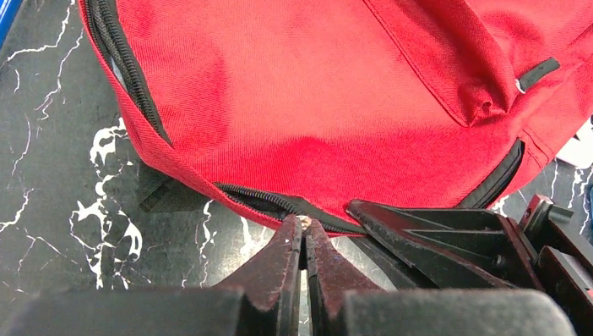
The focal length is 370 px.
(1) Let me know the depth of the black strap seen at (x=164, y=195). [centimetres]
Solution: 28.7 cm
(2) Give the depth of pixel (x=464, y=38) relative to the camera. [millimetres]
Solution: 246 mm
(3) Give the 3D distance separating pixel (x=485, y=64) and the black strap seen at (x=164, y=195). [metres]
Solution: 0.253 m
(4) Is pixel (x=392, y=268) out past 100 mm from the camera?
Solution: yes
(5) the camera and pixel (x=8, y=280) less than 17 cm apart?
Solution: no
